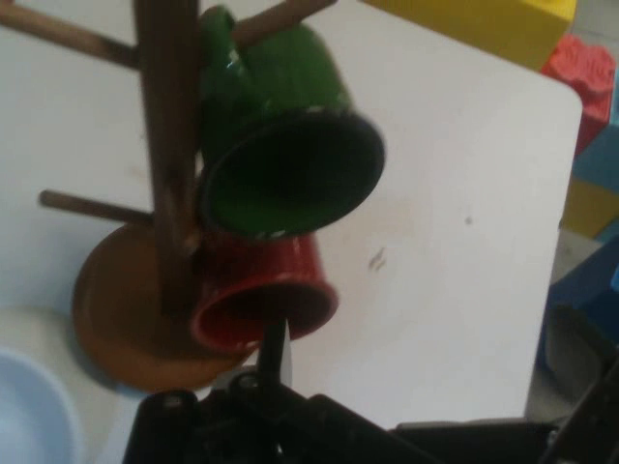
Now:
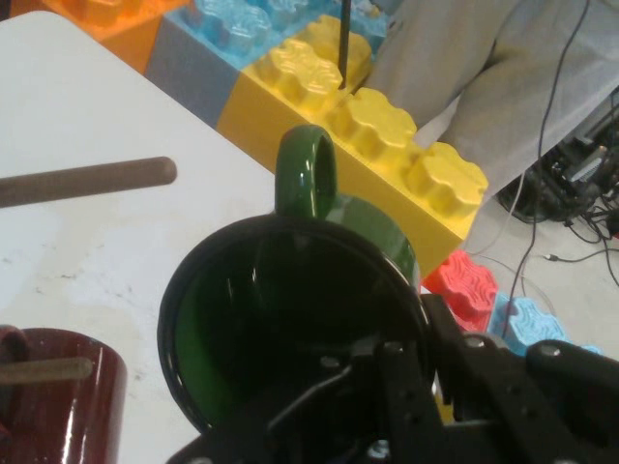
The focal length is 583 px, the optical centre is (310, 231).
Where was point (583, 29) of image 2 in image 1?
out of view
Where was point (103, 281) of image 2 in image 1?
hidden
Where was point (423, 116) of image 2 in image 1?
out of view
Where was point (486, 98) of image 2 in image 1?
out of view
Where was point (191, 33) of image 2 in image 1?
out of view
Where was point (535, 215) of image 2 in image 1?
out of view
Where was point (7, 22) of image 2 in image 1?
out of view
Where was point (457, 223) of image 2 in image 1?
[562, 4]
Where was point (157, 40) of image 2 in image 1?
out of view
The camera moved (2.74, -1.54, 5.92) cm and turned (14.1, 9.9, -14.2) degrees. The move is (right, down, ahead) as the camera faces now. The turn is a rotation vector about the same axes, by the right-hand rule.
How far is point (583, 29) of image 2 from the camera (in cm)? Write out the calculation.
In image 1: out of view, so can't triangulate
Estimated depth ≈ 89.1 cm
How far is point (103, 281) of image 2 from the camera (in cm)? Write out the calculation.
In image 1: hidden, so can't triangulate
Estimated depth ≈ 49.2 cm
